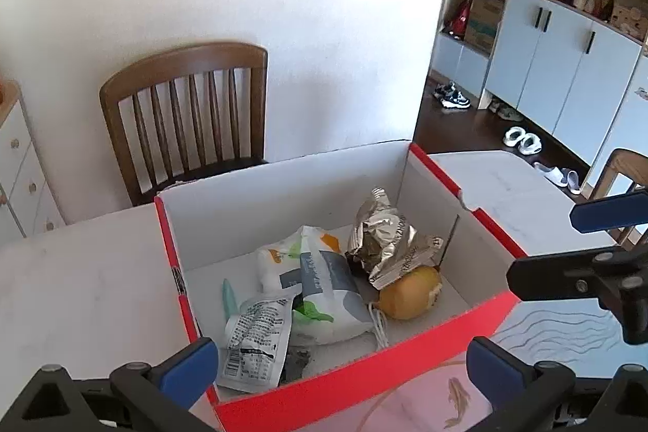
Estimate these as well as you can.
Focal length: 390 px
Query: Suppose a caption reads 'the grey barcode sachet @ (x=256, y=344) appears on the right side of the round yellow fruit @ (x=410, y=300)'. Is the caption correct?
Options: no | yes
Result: no
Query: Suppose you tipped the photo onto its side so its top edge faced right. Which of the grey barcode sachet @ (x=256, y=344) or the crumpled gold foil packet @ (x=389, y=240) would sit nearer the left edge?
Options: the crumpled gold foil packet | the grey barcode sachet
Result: the grey barcode sachet
